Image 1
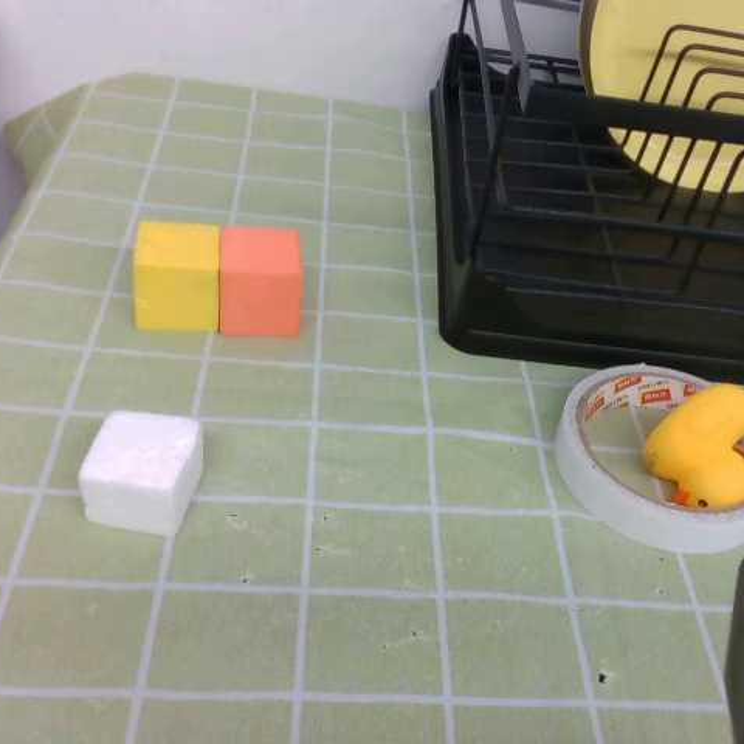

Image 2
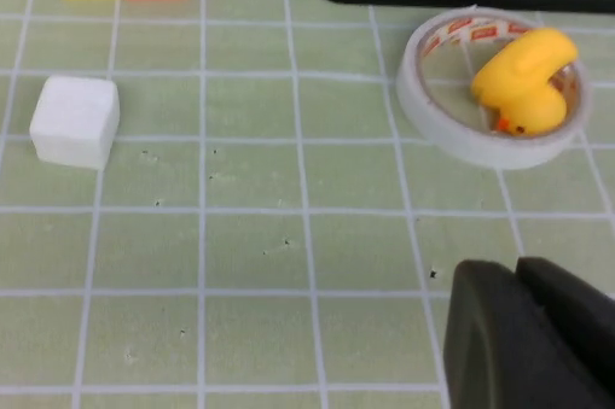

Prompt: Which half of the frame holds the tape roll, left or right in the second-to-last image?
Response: Right

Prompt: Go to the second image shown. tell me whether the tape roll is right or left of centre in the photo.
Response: Right

